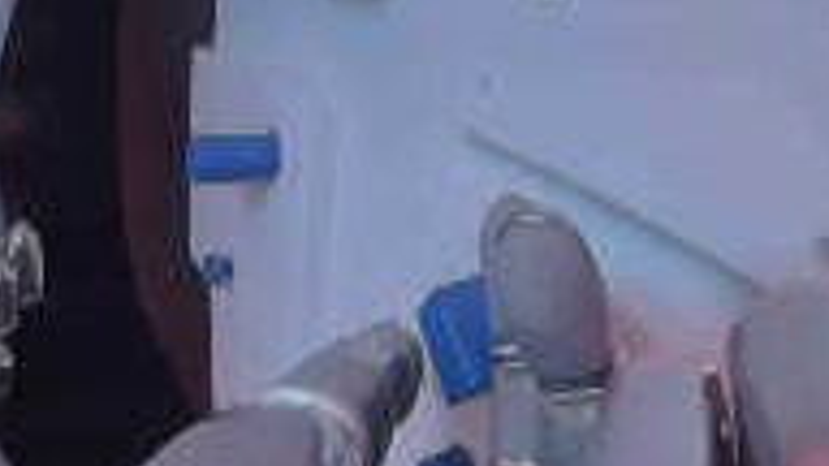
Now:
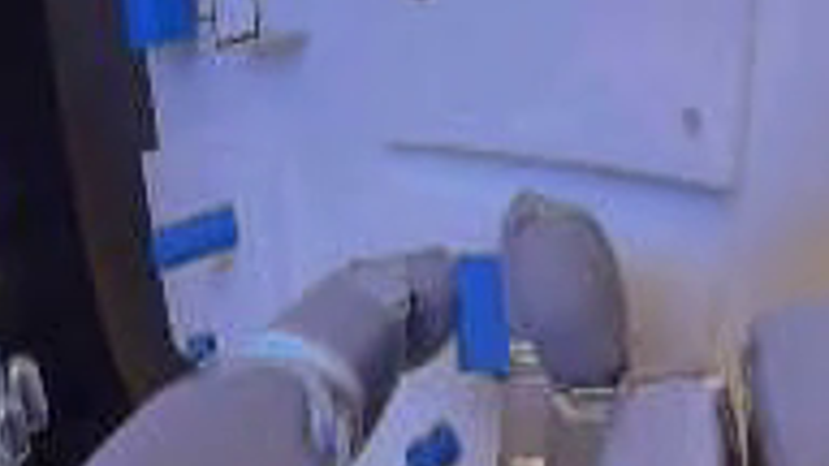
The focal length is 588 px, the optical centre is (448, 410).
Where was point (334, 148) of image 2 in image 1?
[405, 115]
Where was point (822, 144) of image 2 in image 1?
out of view
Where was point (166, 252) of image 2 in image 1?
[199, 161]
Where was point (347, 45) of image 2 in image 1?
[445, 9]
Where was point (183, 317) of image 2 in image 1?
[205, 231]
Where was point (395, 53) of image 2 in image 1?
[498, 38]
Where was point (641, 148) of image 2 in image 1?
[758, 251]
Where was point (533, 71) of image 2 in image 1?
[655, 118]
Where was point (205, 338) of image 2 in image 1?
[223, 262]
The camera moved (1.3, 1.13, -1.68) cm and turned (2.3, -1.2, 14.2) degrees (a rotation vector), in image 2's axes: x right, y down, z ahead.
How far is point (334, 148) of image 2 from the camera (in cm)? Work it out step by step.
Same point in image 1: (405, 115)
Lens distortion: too large to triangulate
Depth: about 19.8 cm
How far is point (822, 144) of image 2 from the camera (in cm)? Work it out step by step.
Same point in image 1: out of view, so can't triangulate
Depth: about 9.8 cm
